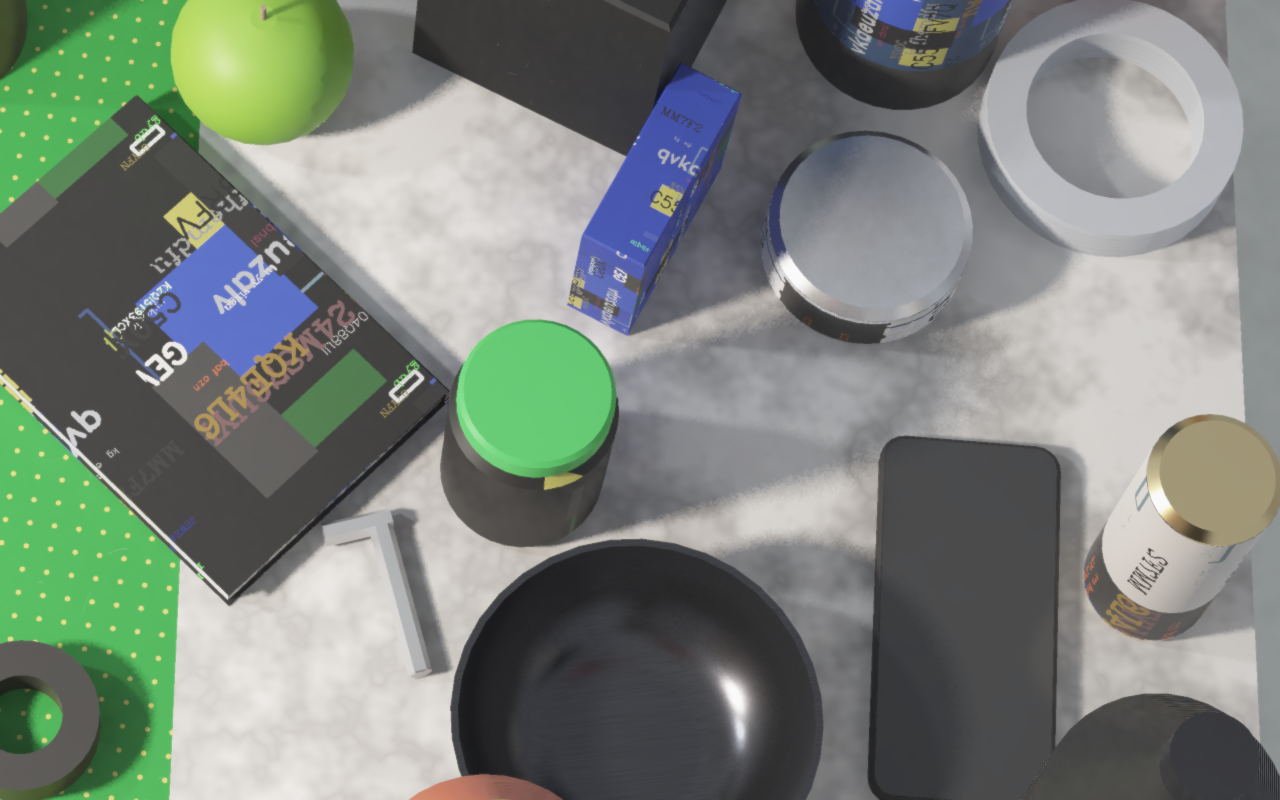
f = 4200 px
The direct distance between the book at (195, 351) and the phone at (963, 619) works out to 0.33m.
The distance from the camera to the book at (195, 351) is 1.70m.
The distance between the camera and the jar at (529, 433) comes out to 1.62m.
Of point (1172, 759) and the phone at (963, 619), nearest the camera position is point (1172, 759).
